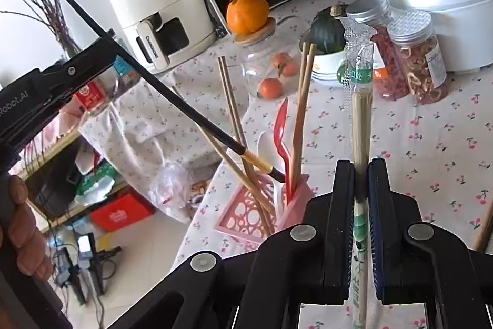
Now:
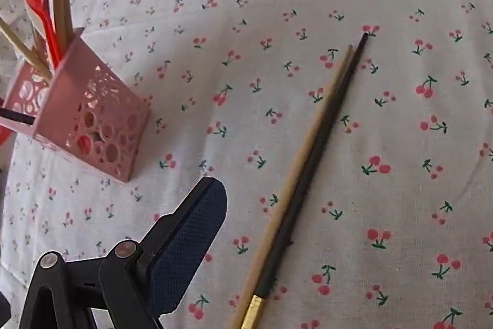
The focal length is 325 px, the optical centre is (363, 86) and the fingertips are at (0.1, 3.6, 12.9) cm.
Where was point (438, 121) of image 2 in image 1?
out of view
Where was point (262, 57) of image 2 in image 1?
[433, 197]
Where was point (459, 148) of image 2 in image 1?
out of view
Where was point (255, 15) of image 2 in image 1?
[423, 165]
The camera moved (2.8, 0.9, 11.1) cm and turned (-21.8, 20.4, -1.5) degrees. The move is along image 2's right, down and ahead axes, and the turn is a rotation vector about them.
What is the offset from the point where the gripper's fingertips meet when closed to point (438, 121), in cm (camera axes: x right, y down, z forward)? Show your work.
In image 1: out of view, so can't triangulate
Depth by eye ≈ 21.0 cm
Right of the camera = (x - centre x) * depth / focal length = (438 - 363) * 21.0 / 325 = 4.8 cm
Down from the camera = (y - centre y) * depth / focal length = (121 - 86) * 21.0 / 325 = 2.3 cm
From the fingertips = (right, down, depth) - fingertips = (4.8, 2.3, 21.0) - (0.1, 3.6, 12.9) = (4.7, -1.3, 8.1) cm
If I closed now, would that point be between the fingertips? no
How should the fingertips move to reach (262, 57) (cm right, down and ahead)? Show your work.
In image 1: (433, 197)
Lens distortion: too large to triangulate
Depth by eye ≈ 24.7 cm
Right of the camera ≈ -8.0 cm
Down from the camera ≈ -2.3 cm
From the fingertips = (right, down, depth) - fingertips = (-8.0, -2.3, 24.7) - (0.1, 3.6, 12.9) = (-8.1, -5.9, 11.8) cm
If I closed now, would that point be between the fingertips? no
